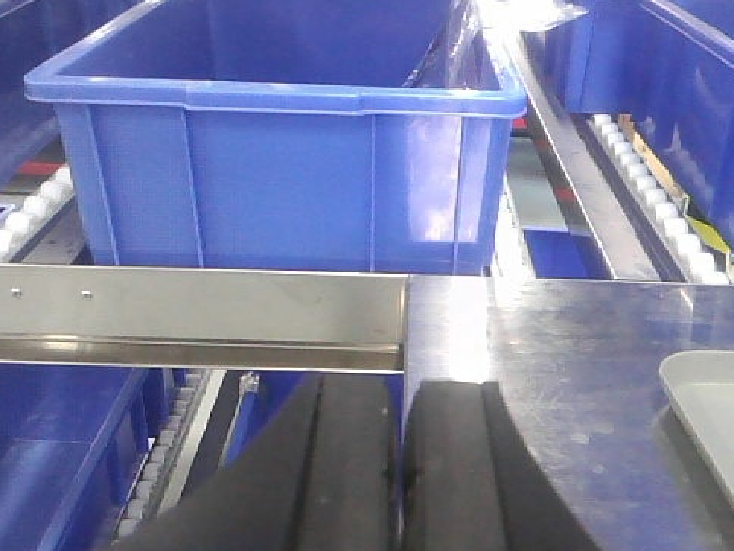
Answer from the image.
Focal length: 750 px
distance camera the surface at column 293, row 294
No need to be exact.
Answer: approx. 59cm
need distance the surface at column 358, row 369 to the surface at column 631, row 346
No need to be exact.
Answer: approx. 24cm
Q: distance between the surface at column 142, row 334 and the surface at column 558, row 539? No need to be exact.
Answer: approx. 58cm
